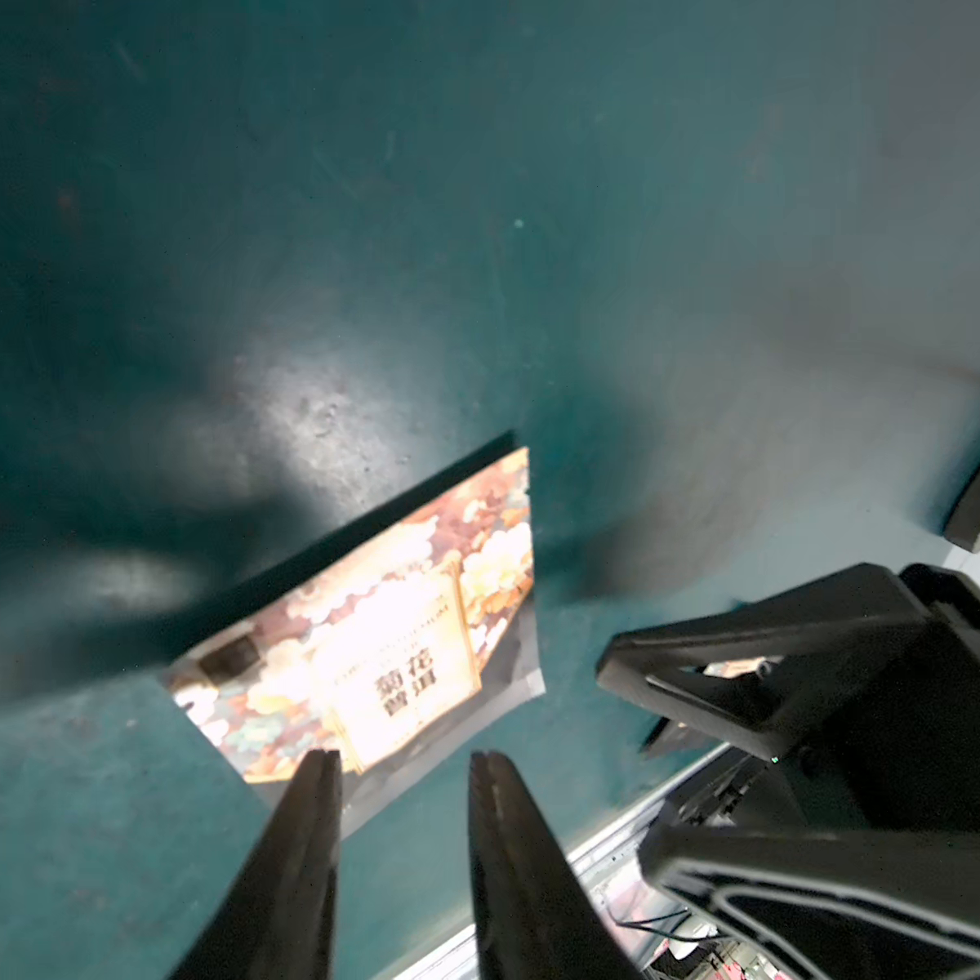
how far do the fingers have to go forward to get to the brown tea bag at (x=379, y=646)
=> Approximately 3.2cm.
